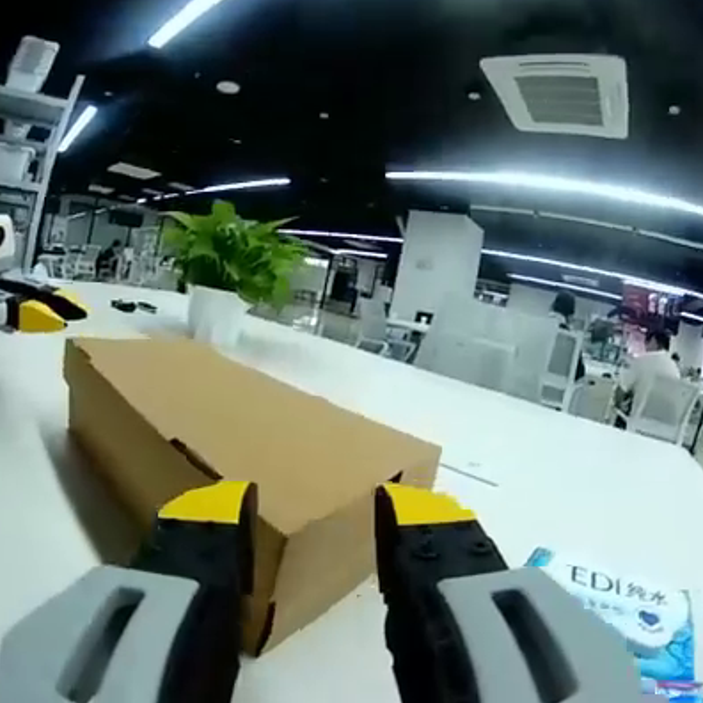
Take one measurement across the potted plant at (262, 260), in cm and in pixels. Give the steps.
Real span ≈ 28.9 cm
Edges: (187, 283), (304, 248)
Span in the image = sqrt((304 - 187)^2 + (283 - 248)^2) = 122 px
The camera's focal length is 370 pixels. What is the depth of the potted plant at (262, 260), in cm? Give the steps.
Distance = focal length * real span / span in the image = 370 * 28.9 / 122 = 87.6 cm
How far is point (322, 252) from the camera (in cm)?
544.1
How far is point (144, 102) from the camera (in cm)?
336.1
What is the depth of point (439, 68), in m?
2.08
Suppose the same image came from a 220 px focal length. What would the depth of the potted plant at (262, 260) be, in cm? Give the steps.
Distance = focal length * real span / span in the image = 220 * 28.9 / 122 = 52.1 cm
